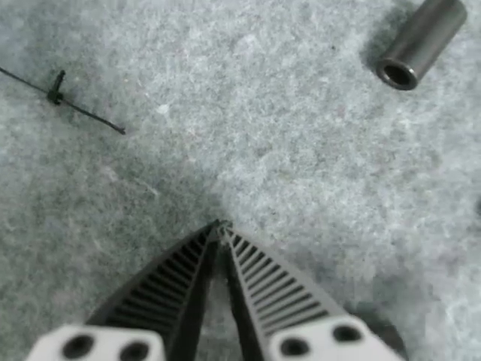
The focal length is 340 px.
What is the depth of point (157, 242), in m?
0.13
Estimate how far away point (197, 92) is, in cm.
13.6
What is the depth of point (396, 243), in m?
0.13
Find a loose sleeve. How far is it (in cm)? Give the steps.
Position in the image: (421, 42)
Edges: (403, 27), (439, 54)
Size in pixels = √((439 - 403)² + (54 - 27)²) = 45 px
Real size ≈ 1.6 cm
Depth = focal length · real size / size in pixels = 340 · 1.6 / 45 = 12.1 cm
